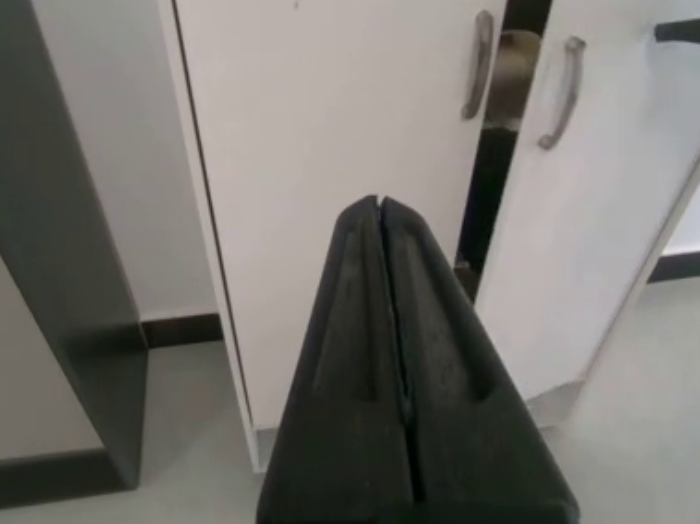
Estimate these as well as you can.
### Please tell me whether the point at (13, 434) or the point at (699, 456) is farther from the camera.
the point at (699, 456)

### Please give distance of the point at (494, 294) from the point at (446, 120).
0.240 m

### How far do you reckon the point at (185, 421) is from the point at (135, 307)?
0.213 m

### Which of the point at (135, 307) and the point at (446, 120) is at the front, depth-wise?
the point at (446, 120)

